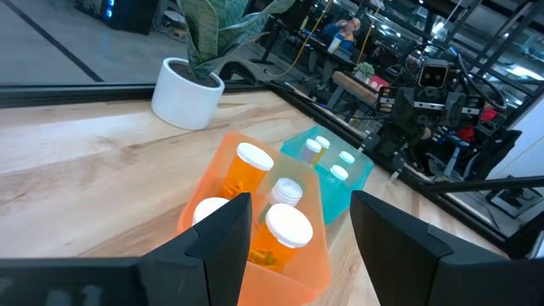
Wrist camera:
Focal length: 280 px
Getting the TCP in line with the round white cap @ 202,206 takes sixty-seven millimetres left and fifty-six millimetres down.
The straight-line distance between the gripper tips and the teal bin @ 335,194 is two hundred seventy-six millimetres.
